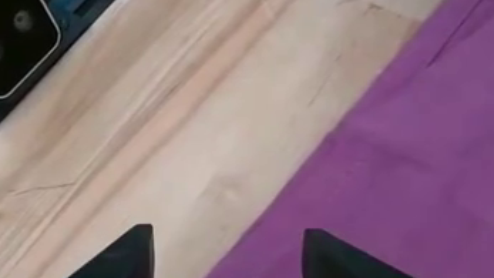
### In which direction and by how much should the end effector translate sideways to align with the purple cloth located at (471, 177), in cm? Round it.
9 cm to the right.

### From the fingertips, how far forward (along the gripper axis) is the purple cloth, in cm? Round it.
6 cm.

